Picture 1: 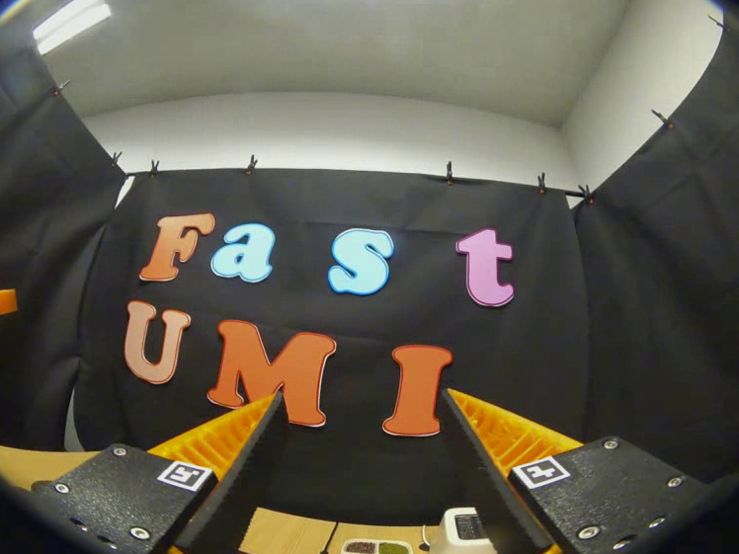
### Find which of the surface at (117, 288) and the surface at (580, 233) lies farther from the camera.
The surface at (580, 233).

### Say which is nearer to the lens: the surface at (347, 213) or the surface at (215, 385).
The surface at (215, 385).

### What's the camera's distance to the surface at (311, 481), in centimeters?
Approximately 64.4 cm.

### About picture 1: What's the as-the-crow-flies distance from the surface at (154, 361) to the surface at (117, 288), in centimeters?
Approximately 32.4 cm.

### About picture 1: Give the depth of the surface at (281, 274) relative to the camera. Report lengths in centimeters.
Approximately 82.5 cm.

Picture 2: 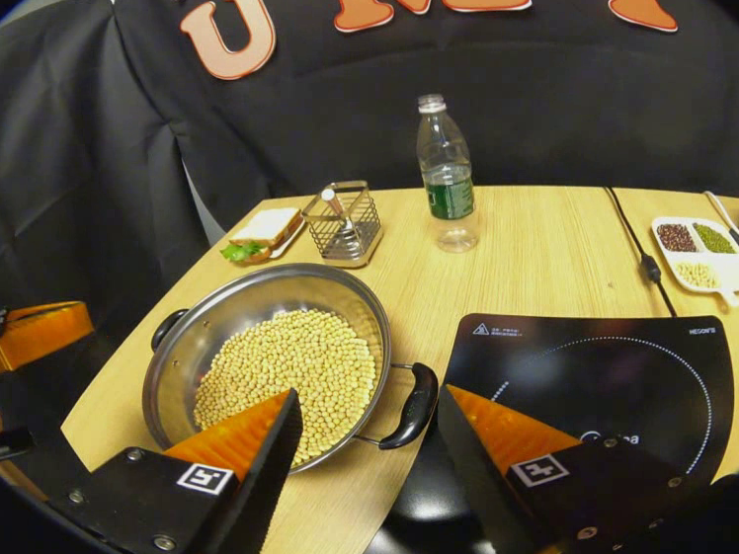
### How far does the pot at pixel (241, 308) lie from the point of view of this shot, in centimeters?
Approximately 32.5 cm.

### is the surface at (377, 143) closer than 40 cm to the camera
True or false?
False.

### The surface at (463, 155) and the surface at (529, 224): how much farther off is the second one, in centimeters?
Approximately 9.0 cm.

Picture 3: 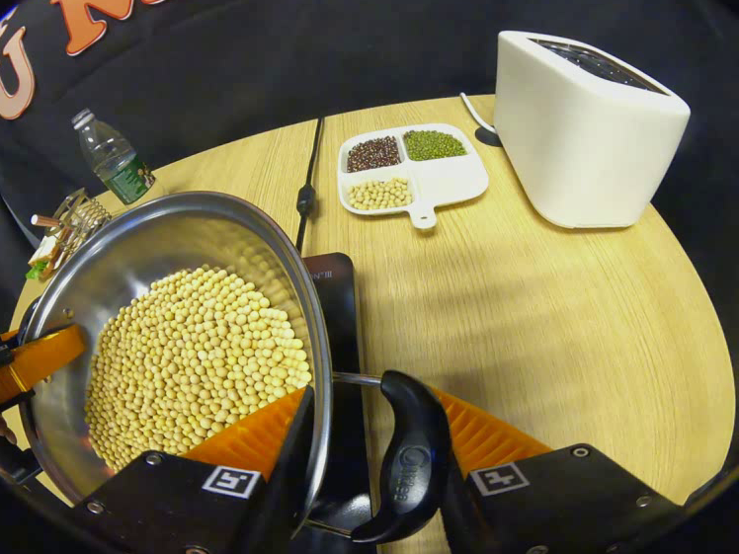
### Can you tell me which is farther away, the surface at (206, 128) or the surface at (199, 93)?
The surface at (206, 128).

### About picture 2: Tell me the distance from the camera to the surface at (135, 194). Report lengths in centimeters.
Approximately 68.9 cm.

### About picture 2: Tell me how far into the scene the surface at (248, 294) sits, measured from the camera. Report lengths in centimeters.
Approximately 32.6 cm.

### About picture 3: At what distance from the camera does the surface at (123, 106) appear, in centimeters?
Approximately 34.0 cm.

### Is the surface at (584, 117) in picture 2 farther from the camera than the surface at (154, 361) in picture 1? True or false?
False.

